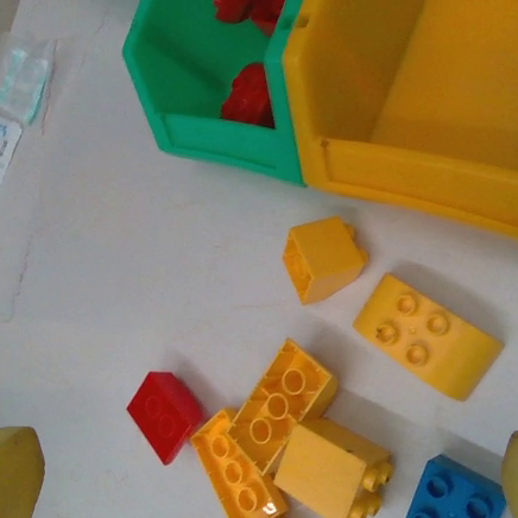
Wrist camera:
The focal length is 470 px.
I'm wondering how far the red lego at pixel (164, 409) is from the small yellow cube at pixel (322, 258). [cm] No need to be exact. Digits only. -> 13
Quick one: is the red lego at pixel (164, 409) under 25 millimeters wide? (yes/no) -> No
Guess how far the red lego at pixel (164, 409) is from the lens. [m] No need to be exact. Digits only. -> 0.28
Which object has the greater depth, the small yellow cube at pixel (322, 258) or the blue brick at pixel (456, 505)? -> small yellow cube
